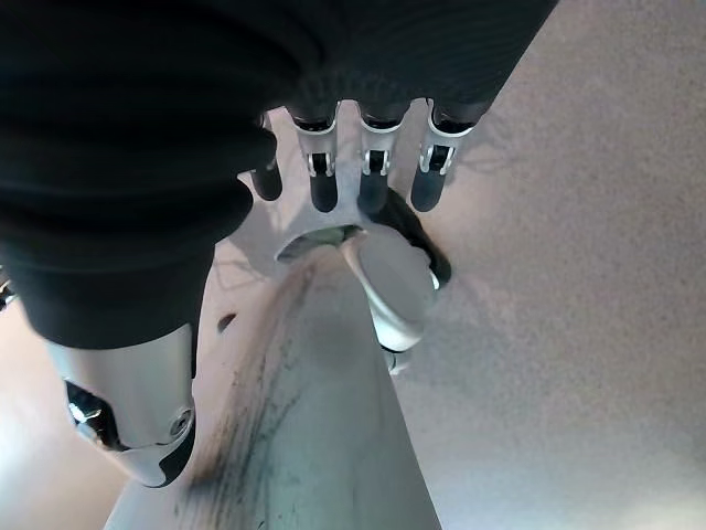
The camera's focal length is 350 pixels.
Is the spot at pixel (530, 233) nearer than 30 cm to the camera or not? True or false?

False

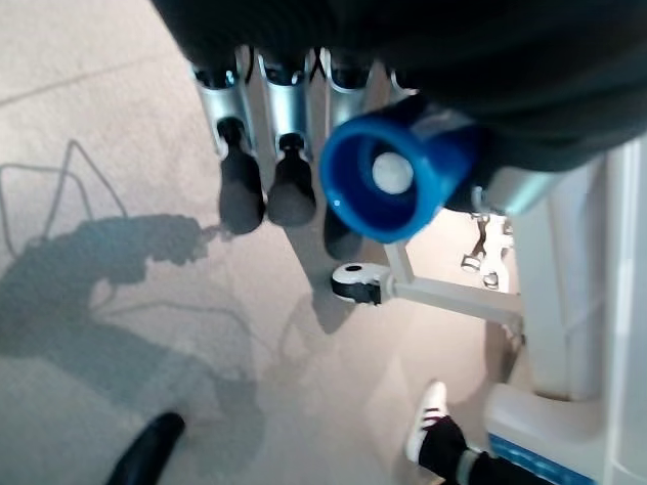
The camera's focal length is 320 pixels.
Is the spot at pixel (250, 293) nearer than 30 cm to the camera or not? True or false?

False

